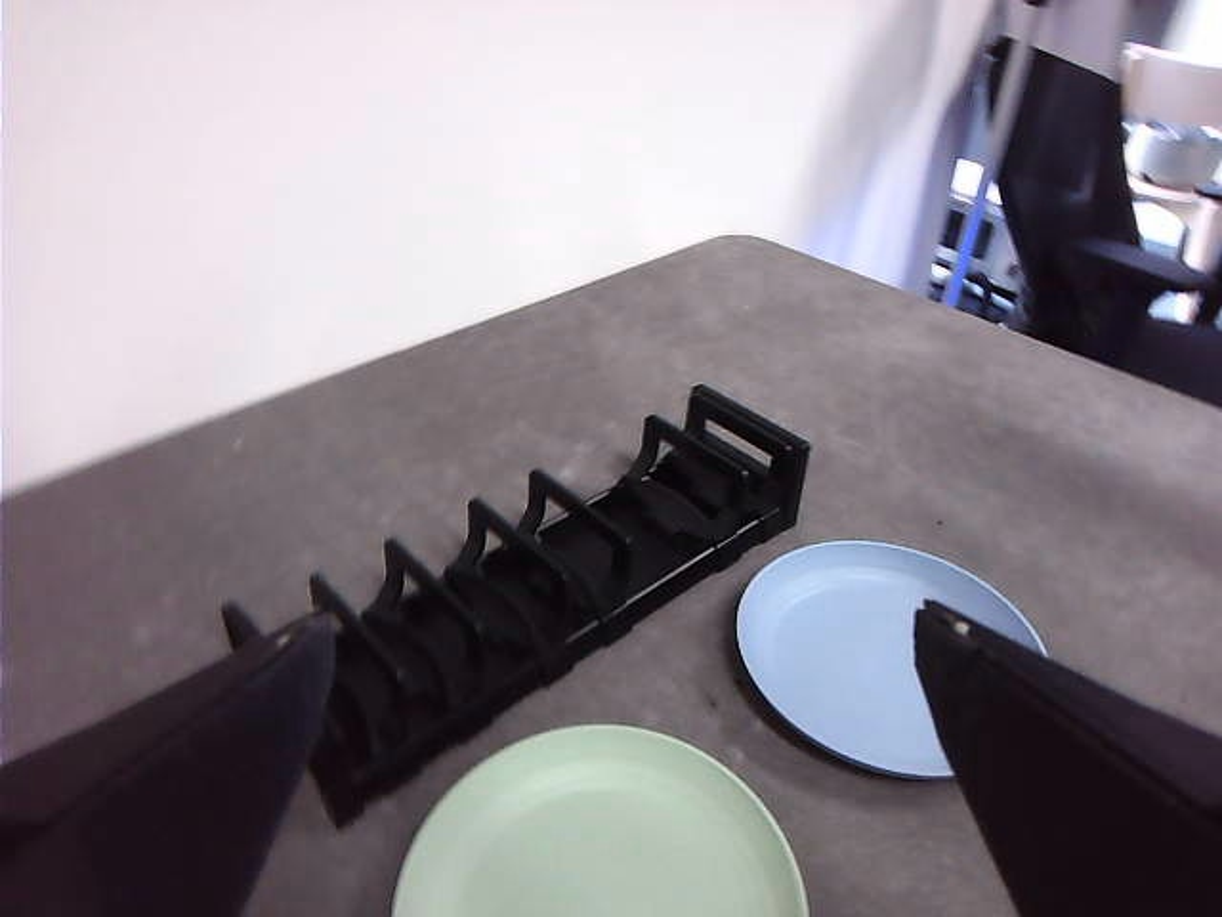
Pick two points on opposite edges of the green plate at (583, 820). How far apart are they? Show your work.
Actual size ≈ 18.4 cm
Edges: (424, 821), (774, 821)
Size in pixels = 774 − 424 = 350 px
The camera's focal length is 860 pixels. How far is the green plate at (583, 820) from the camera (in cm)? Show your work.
Distance = focal length × actual size / size in pixels = 860 × 18.4 / 350 = 45.2 cm
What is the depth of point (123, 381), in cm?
72.6
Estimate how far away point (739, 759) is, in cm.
51.9
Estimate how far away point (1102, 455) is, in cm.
78.8
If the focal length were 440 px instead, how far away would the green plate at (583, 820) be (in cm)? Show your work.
Distance = focal length × actual size / size in pixels = 440 × 18.4 / 350 = 23.1 cm
